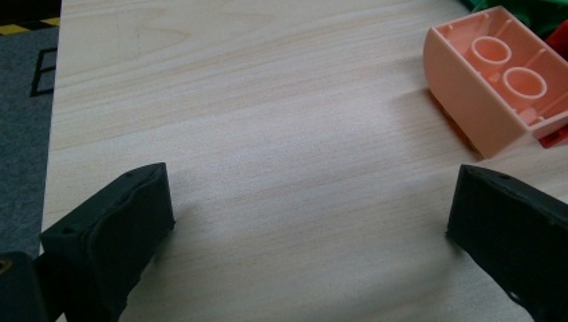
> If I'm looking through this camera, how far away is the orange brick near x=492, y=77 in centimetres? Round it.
10
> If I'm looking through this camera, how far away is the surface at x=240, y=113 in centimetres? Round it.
12
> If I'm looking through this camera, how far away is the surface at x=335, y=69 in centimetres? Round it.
13
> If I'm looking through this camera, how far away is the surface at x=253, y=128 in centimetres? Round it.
11
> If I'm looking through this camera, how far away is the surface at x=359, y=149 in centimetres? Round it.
11
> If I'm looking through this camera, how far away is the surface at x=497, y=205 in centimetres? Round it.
7
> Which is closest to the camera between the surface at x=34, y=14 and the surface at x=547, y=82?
surface at x=547, y=82
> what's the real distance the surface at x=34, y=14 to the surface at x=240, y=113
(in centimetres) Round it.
139
